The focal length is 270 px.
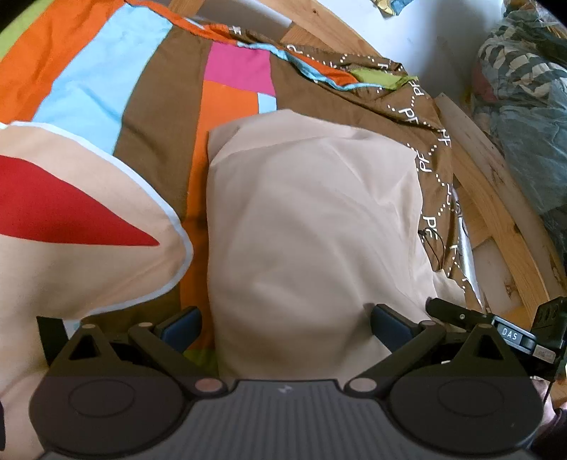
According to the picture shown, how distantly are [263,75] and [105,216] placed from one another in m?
0.264

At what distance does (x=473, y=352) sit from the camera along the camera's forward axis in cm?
6.4

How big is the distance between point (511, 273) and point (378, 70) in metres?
0.444

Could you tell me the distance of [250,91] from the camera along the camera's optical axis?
26.4 cm

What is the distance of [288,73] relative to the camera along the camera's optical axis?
0.321m

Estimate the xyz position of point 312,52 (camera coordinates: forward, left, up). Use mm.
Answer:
(347, -40, 317)

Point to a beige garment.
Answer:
[312,226]

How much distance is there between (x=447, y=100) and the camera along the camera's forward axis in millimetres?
492

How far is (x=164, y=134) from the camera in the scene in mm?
187

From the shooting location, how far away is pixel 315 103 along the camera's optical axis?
32.1 cm

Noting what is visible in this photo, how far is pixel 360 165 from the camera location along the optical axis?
19.8 cm

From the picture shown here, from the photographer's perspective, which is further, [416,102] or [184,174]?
[416,102]

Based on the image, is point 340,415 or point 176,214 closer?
point 340,415

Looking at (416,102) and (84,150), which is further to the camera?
(416,102)

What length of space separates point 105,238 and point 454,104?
0.706 m

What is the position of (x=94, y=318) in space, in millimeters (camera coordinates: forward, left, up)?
(119, 114, -43)

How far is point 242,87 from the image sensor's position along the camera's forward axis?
0.260 m

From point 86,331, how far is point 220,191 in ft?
0.408

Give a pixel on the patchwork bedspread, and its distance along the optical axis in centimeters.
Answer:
(92, 81), 15.2 centimeters
